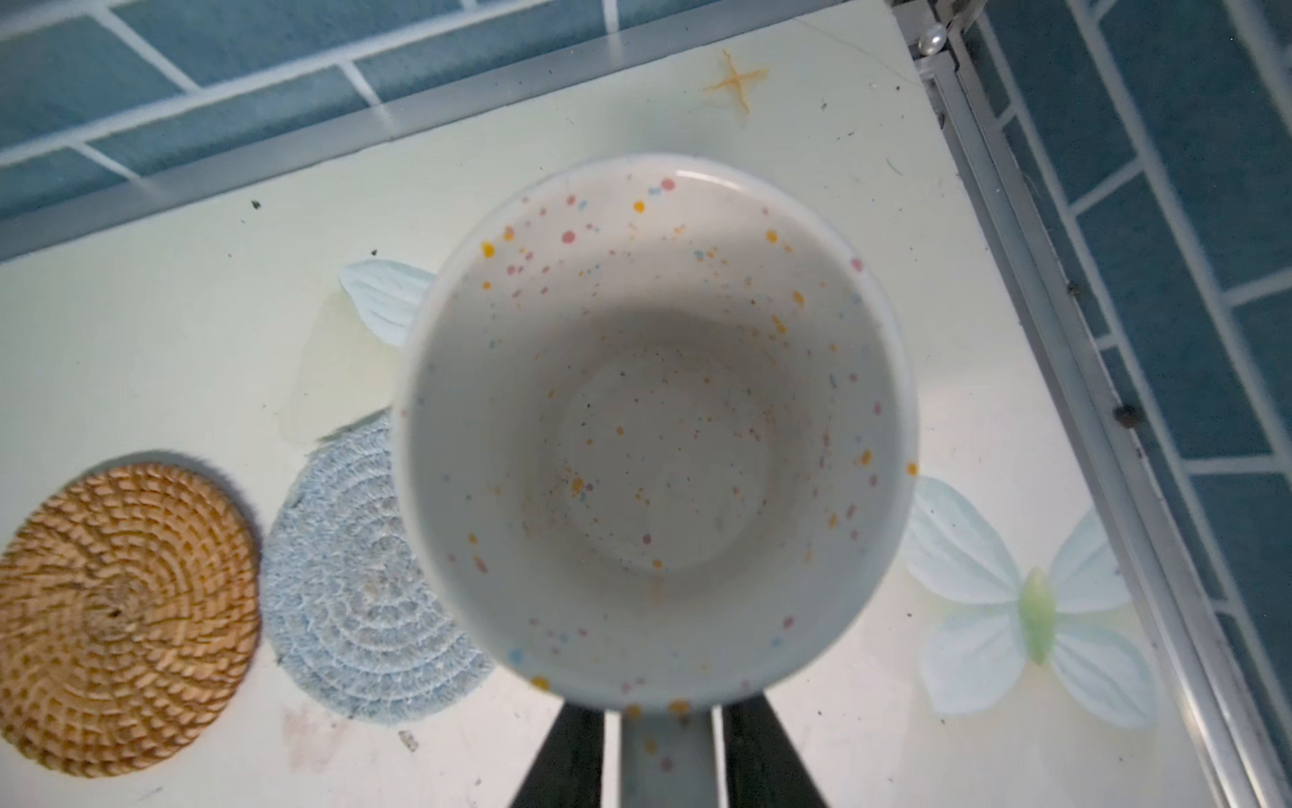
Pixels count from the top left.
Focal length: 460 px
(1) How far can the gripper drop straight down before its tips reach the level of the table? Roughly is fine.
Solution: About 8 cm
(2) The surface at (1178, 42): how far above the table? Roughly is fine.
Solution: About 3 cm
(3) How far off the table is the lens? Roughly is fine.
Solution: About 18 cm
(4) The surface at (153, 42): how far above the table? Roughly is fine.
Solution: About 3 cm
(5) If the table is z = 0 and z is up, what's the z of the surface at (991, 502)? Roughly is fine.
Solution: About 0 cm
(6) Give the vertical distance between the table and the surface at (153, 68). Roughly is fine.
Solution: About 2 cm
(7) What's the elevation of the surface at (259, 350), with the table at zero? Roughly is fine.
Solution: About 0 cm
